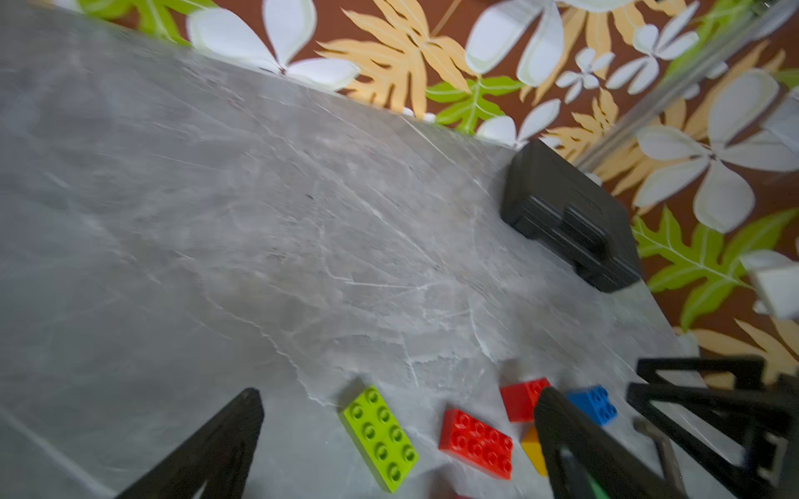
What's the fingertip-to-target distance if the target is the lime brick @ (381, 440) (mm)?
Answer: 150
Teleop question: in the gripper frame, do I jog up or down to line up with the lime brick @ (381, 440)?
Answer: down
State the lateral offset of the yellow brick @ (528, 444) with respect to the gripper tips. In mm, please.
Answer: 133 right
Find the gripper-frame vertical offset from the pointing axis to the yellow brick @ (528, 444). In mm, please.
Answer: 207 down
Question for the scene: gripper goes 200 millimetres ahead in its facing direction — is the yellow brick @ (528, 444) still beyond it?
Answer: Nope.
